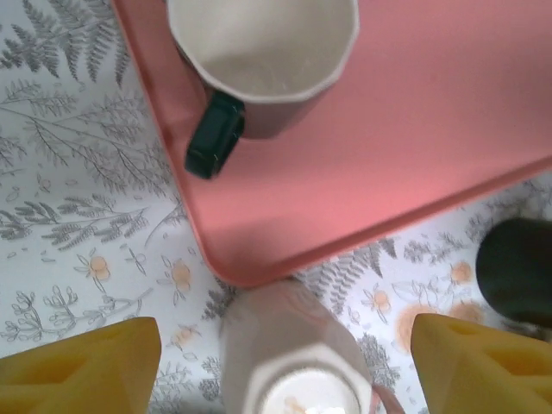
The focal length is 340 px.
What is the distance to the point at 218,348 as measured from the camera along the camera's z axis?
245 mm

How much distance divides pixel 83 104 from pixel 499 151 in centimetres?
33.2

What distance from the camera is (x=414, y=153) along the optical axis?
27.1cm

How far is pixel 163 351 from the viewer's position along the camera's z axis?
0.241m

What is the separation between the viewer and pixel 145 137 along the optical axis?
0.246 meters

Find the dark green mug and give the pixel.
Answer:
(263, 52)

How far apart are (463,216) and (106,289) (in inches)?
11.17

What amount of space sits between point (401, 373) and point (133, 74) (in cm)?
30.8

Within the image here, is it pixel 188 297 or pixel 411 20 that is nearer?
pixel 188 297

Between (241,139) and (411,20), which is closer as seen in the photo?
(241,139)

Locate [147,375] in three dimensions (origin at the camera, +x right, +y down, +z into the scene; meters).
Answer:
(-0.034, 0.044, 0.087)

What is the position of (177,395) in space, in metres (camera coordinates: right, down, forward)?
(-0.073, 0.136, 0.240)

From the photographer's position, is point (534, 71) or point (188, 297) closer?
point (188, 297)

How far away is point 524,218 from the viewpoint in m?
0.279

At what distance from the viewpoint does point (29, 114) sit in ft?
0.774

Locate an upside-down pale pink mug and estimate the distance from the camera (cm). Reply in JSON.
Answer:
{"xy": [293, 354], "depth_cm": 14.6}

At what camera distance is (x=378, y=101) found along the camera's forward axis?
0.880ft

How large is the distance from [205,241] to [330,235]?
0.308 ft

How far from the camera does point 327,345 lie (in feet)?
0.493
